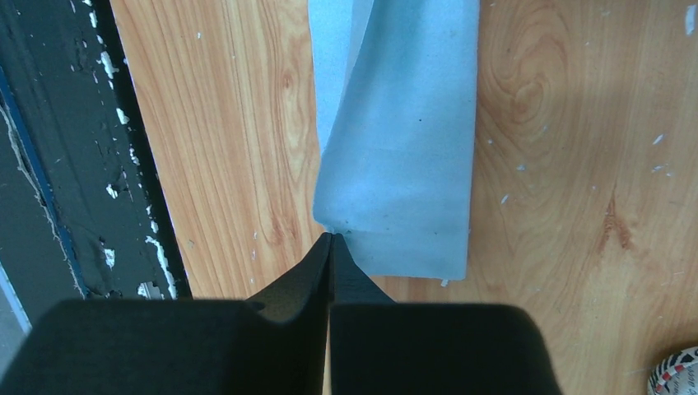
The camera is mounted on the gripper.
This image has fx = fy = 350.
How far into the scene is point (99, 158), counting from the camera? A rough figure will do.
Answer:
18 cm
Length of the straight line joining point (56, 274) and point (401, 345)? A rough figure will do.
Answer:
26 cm
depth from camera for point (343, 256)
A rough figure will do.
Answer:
12 cm
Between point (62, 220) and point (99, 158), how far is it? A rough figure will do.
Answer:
5 cm
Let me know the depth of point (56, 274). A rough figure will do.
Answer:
21 cm
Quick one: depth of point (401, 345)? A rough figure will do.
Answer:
3 cm
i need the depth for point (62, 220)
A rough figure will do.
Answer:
20 cm
